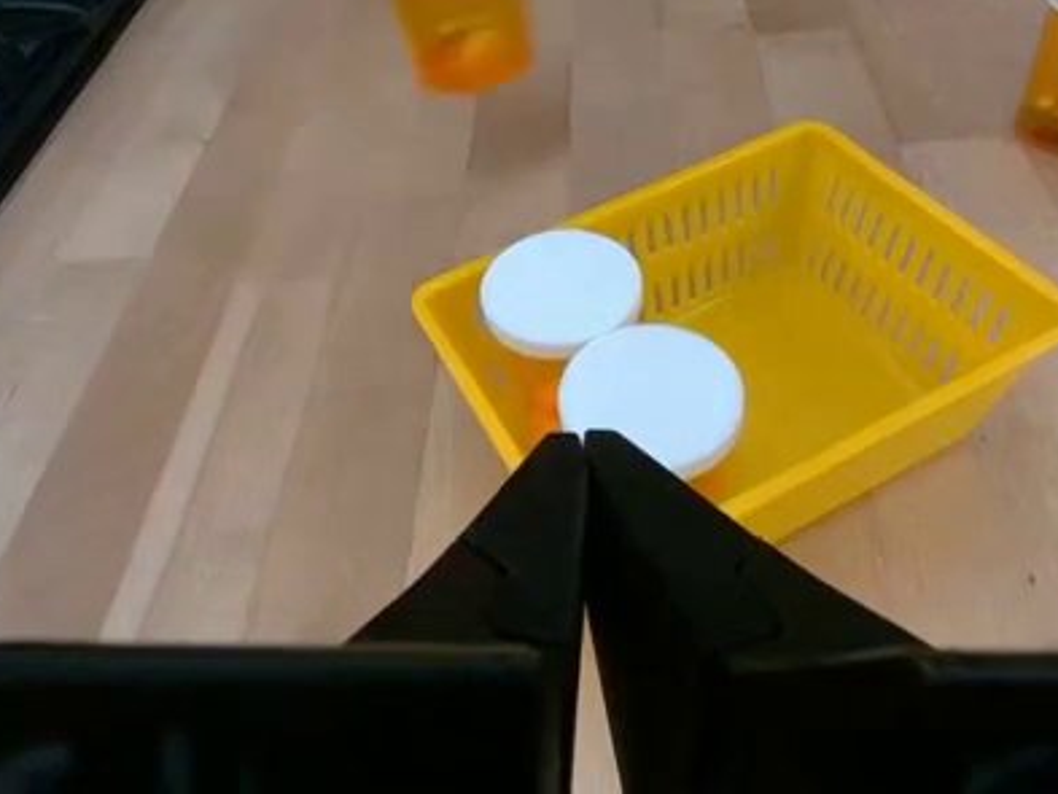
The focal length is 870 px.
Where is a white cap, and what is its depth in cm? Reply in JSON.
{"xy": [650, 386], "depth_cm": 20.7}
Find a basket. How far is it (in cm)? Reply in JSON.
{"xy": [878, 313], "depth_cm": 28.7}
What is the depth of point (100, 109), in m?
0.485
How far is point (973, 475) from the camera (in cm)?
25.6
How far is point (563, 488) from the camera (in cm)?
8.7
